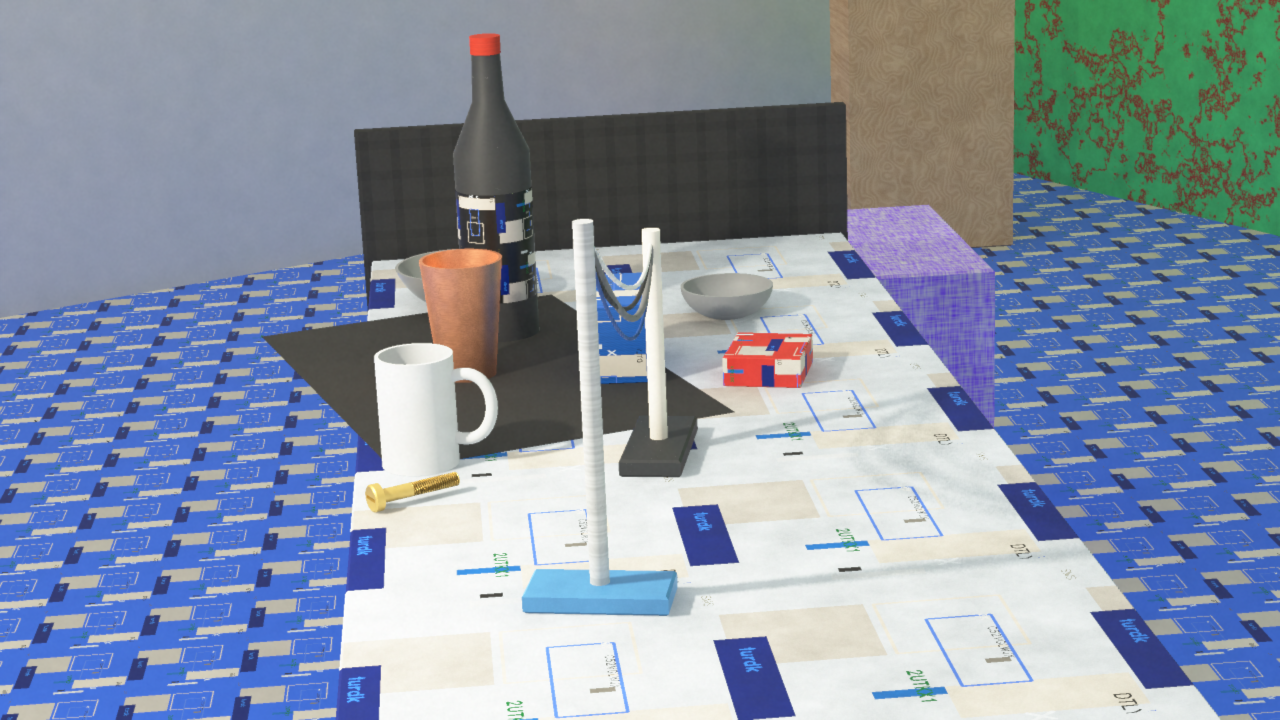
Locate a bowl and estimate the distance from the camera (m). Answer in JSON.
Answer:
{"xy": [726, 294], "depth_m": 2.357}

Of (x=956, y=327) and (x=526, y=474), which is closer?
(x=526, y=474)

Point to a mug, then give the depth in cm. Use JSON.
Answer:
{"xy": [424, 408], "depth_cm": 186.9}

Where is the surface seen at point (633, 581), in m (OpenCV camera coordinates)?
(-0.005, 0.157, 1.607)

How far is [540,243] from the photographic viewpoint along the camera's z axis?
263.7cm

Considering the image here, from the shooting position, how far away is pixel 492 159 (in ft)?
7.239

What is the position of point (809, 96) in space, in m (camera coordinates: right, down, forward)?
(0.453, -0.705, 6.045)

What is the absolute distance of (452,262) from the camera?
7.090 feet

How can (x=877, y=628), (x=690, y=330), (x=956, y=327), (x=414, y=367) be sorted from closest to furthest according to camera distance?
(x=877, y=628), (x=414, y=367), (x=690, y=330), (x=956, y=327)

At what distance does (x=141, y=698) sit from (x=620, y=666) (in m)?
1.720

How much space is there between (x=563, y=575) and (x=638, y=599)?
7.0 centimetres

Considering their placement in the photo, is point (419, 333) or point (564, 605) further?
point (419, 333)

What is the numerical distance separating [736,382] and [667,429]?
0.174 m

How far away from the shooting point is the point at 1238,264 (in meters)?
5.033

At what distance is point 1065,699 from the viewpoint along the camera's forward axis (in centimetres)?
143.1

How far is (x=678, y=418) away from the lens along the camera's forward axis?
195.7cm

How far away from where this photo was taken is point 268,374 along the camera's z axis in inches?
177.72

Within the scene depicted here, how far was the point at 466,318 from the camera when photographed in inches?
82.98

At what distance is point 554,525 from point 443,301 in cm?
40.5
